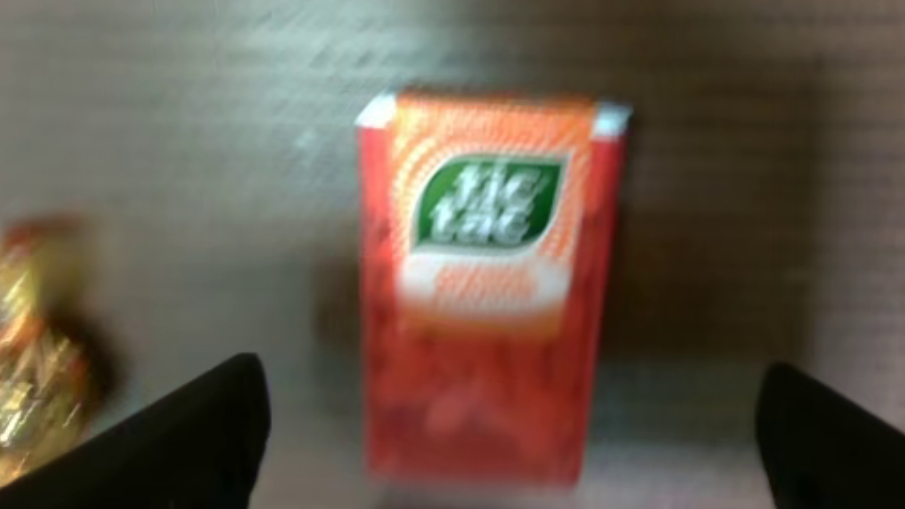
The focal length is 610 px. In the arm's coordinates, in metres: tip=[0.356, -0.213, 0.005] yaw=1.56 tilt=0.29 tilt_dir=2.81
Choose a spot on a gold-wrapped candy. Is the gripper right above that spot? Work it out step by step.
Gold-wrapped candy: pixel (14, 362)
Going straight down, the gripper lands at: (500, 394)
Gap right in the image: about -0.081 m
Gap up in the image: about 0.003 m
Image right, in the arm's axes = (cos(yaw), sin(yaw)) = (cos(1.56), sin(1.56)) = (0.011, 1.000)
Image up, in the arm's axes = (-sin(yaw), cos(yaw)) = (-1.000, 0.011)
Move = gap right * image right + gap up * image up = -0.081 * (0.011, 1.000) + 0.003 * (-1.000, 0.011) = (-0.004, -0.081) m
New position = tip + move = (0.356, -0.213) + (-0.004, -0.081) = (0.352, -0.294) m
Distance to move = sqrt((-0.004)^2 + (-0.081)^2) = 0.081 m
Lined up (within 0.02 m)? 0.081 >= 0.02, so no
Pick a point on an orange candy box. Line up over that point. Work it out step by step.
Orange candy box: pixel (491, 278)
Going straight down, the gripper lands at: (500, 394)
Gap right in the image: about -0.001 m
Gap up in the image: about 0.021 m
Image right, in the arm's axes = (cos(yaw), sin(yaw)) = (cos(1.56), sin(1.56)) = (0.011, 1.000)
Image up, in the arm's axes = (-sin(yaw), cos(yaw)) = (-1.000, 0.011)
Move = gap right * image right + gap up * image up = -0.001 * (0.011, 1.000) + 0.021 * (-1.000, 0.011) = (-0.021, -0.001) m
New position = tip + move = (0.356, -0.213) + (-0.021, -0.001) = (0.335, -0.214) m
Distance to move = sqrt((-0.021)^2 + (-0.001)^2) = 0.021 m
Lined up to begin with (within 0.02 m)? 0.021 >= 0.02, so no
